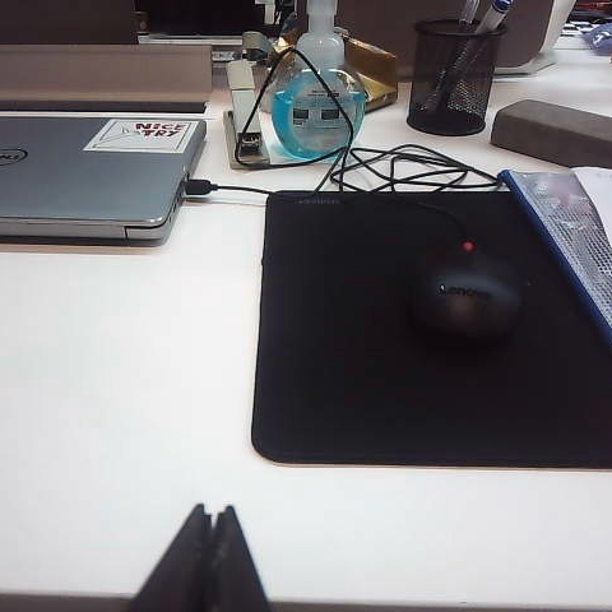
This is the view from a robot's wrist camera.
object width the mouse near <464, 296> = 59 mm
